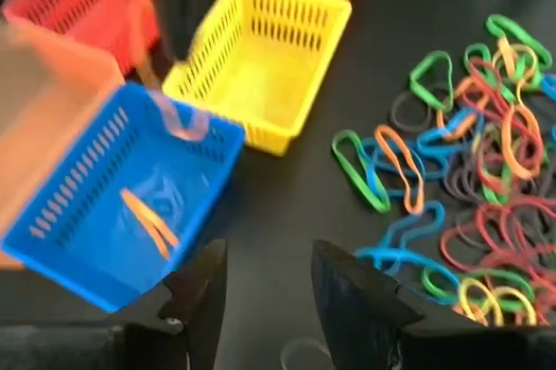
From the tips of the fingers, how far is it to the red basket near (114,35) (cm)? 27 centimetres away.
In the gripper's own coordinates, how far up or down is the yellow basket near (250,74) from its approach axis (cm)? Move 5 centimetres up.
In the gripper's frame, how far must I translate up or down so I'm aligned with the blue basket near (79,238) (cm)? Go 7 centimetres down.
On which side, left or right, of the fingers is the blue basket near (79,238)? My answer: left.
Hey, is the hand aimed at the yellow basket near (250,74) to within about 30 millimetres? no
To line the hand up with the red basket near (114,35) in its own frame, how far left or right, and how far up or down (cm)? Move the gripper 12 centimetres left and 8 centimetres up.
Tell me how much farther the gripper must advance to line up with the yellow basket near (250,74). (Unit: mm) 265 millimetres or so.
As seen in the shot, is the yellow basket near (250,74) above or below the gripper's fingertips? The yellow basket near (250,74) appears above the gripper's fingertips in the shot.
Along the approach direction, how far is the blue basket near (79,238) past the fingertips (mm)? Looks like 154 millimetres.
